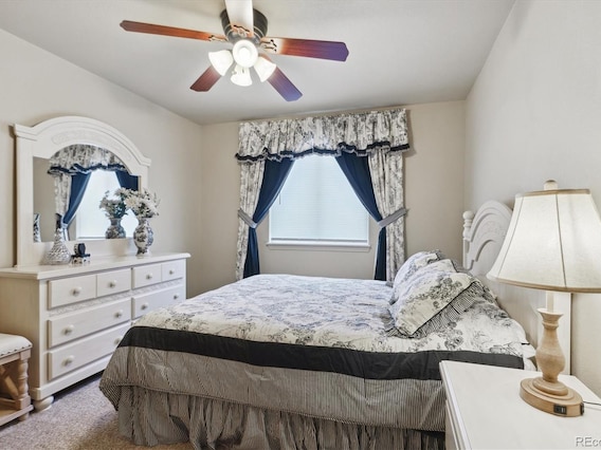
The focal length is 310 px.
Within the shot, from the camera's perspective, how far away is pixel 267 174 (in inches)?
152

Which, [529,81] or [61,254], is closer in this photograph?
[529,81]

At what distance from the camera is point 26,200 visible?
229 cm

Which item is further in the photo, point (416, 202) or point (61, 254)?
point (416, 202)

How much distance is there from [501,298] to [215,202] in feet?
11.1

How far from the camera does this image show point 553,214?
2.75 ft

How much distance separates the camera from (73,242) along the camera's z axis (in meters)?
2.62

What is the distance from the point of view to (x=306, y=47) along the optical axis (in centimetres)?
182

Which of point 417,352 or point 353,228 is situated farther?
point 353,228

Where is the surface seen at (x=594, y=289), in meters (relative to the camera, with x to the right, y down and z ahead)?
(0.72, 0.16, 0.75)

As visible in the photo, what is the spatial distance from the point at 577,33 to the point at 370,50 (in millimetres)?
1437

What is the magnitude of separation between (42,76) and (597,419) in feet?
11.8

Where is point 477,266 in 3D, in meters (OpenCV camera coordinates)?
(1.30, 0.31, 2.26)

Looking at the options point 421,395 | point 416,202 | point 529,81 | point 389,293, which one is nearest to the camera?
point 421,395

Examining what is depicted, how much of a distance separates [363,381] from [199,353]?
0.83 meters

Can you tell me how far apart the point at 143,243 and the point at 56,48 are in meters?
1.70

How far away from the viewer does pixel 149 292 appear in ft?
9.36

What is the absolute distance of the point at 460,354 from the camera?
52.9 inches

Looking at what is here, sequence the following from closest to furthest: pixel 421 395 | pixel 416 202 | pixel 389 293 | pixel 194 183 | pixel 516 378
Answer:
pixel 516 378 → pixel 421 395 → pixel 389 293 → pixel 416 202 → pixel 194 183

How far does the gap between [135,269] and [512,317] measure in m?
2.75

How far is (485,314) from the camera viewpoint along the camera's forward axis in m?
1.50

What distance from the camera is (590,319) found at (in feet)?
3.39

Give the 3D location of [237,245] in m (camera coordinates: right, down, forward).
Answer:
(-0.80, 0.26, 3.95)
